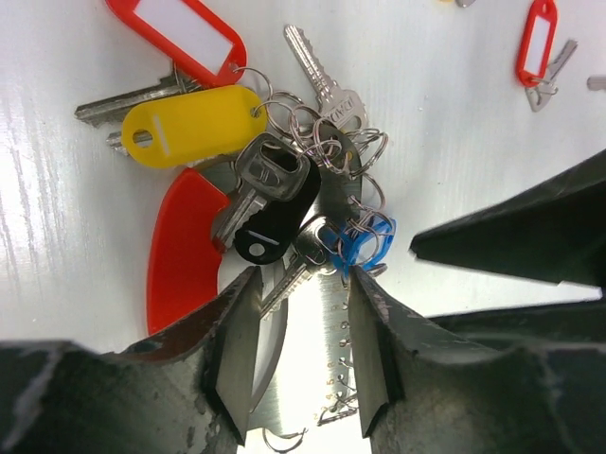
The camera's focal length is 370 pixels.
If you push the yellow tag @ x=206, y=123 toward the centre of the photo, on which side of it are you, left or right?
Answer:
left
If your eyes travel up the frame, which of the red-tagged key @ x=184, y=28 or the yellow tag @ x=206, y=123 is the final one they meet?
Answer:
the red-tagged key
